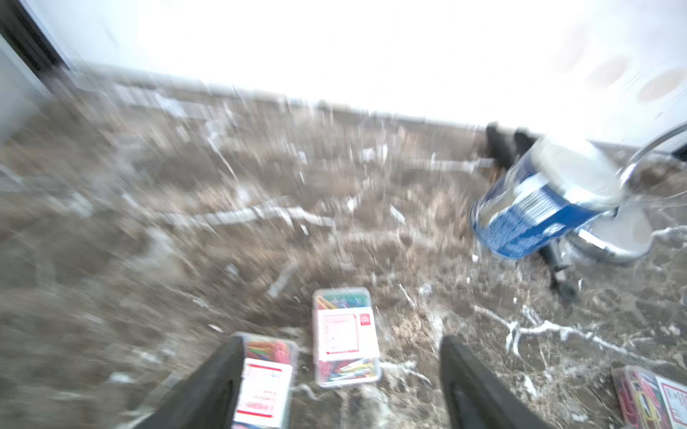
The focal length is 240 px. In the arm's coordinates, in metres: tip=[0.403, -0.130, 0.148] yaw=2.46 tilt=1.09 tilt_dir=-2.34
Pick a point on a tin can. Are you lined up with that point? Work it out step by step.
Tin can: pixel (559, 186)
Going straight down, the gripper lands at: (316, 372)
Offset right in the picture: about 0.200 m
Offset up in the picture: about 0.128 m
Picture right, in the arm's axes = (cos(yaw), sin(yaw)) = (cos(2.46), sin(2.46)) = (-0.777, 0.630)
Picture up, in the arm's axes = (-sin(yaw), cos(yaw)) = (-0.630, -0.777)
Move = offset right * picture right + offset up * picture up = 0.200 * (-0.777, 0.630) + 0.128 * (-0.630, -0.777) = (-0.236, 0.027) m
New position = tip + move = (0.403, -0.130) + (-0.236, 0.027) = (0.167, -0.103) m
Length of the move = sqrt((-0.236)^2 + 0.027^2) = 0.238 m
Lined up (within 0.02 m)? 0.238 >= 0.02, so no
